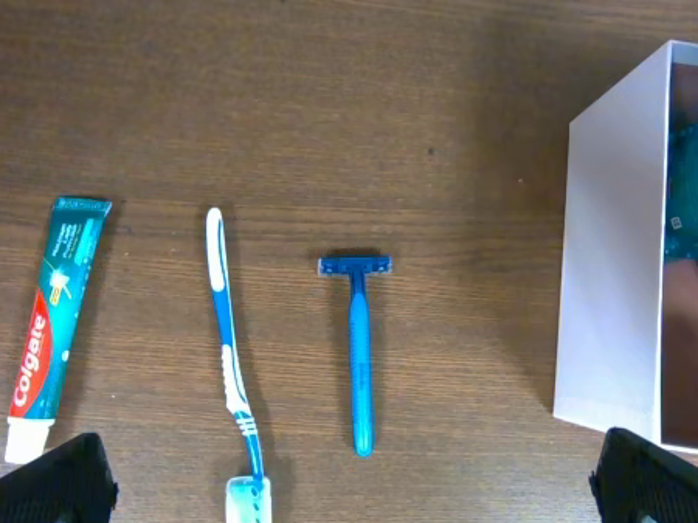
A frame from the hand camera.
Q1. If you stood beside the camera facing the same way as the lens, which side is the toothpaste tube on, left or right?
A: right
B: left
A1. B

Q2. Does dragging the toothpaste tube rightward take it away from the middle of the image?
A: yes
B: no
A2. B

